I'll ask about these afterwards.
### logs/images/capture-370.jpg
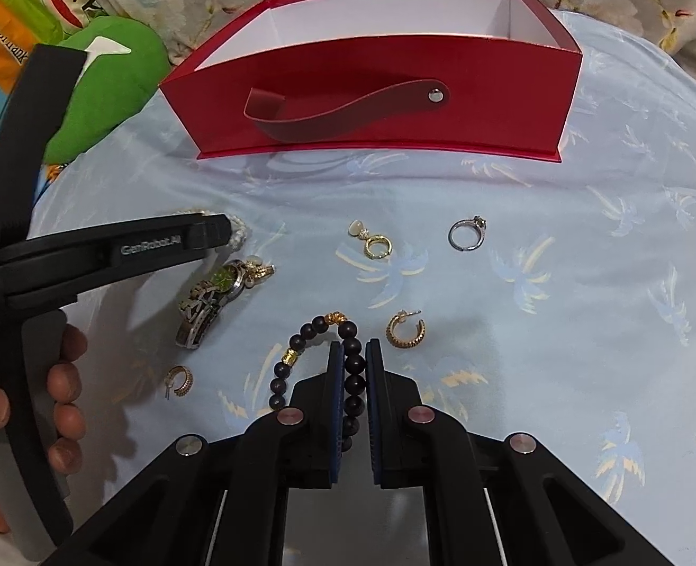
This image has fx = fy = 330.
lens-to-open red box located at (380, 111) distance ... 0.198 meters
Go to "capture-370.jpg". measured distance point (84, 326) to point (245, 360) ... 0.165 meters
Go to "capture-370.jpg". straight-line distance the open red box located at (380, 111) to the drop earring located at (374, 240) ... 0.089 meters
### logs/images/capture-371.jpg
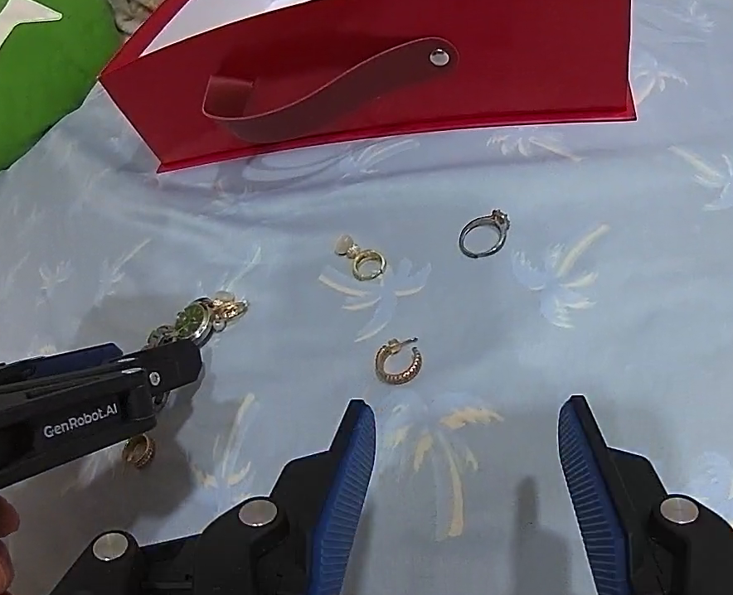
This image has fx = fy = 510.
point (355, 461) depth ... 0.104 meters
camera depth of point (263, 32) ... 0.244 meters
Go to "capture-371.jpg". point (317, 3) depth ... 0.223 meters
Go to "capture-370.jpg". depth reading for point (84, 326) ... 0.203 meters
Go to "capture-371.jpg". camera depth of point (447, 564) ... 0.148 meters
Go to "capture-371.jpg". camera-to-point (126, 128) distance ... 0.439 meters
